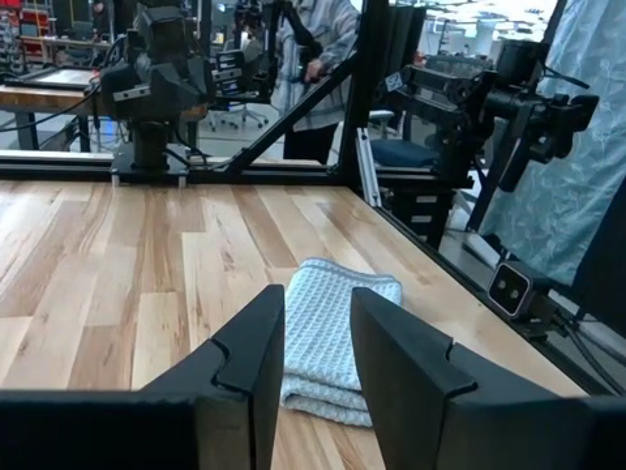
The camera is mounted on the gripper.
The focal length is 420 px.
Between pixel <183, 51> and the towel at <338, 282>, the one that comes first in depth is the towel at <338, 282>.
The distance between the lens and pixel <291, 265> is 19.7 inches.
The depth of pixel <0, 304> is 13.9 inches.
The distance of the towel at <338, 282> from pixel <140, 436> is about 15.5 inches.
